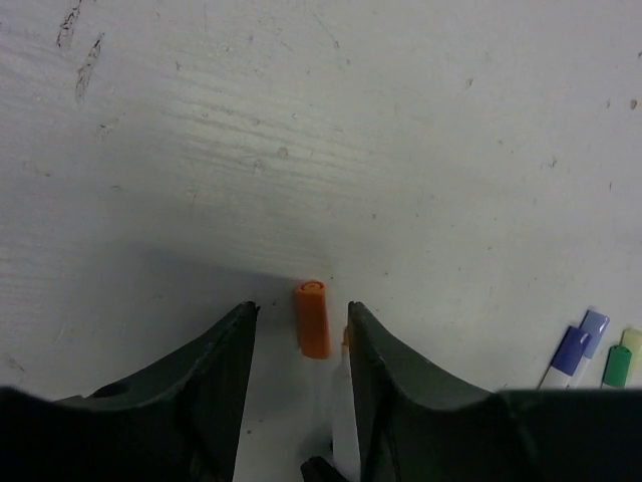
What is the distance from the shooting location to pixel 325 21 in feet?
0.446

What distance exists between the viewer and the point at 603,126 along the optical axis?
0.217 metres

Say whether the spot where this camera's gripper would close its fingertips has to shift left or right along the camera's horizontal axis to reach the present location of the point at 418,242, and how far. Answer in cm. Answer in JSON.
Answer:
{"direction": "right", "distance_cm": 5.0}

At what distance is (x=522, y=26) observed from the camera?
0.571 feet

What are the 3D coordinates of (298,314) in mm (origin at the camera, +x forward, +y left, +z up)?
(160, 12, -29)

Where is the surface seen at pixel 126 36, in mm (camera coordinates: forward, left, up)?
(112, 58, 60)

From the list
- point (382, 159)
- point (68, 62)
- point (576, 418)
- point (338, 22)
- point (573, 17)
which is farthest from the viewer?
point (573, 17)

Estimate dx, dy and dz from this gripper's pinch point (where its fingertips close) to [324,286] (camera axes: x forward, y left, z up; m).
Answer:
(0.013, -0.007, 0.007)

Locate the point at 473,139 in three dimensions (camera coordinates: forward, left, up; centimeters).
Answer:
(17.9, -6.7, 4.8)

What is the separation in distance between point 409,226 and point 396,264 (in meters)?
0.018

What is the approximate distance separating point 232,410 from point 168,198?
7.0 centimetres

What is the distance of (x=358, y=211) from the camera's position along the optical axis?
6.37 inches

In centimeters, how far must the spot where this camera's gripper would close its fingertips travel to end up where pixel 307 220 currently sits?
3.4

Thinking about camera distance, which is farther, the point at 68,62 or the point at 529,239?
the point at 529,239

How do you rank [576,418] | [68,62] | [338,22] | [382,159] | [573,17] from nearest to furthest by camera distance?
[576,418] < [68,62] < [338,22] < [382,159] < [573,17]

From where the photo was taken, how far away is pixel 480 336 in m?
0.218

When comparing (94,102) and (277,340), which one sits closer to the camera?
(94,102)

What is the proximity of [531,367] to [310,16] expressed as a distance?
0.237 m

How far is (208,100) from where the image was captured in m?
0.126

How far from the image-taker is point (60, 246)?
11.9 centimetres

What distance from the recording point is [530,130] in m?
0.193

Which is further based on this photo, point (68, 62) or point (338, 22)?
point (338, 22)

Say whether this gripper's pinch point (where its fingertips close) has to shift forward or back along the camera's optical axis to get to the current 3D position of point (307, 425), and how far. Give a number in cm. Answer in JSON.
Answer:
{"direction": "forward", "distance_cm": 3.1}

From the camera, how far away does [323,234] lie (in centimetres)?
15.7

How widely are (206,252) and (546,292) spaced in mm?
201

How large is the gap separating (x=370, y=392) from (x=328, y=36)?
11.8cm

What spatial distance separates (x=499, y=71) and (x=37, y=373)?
0.705ft
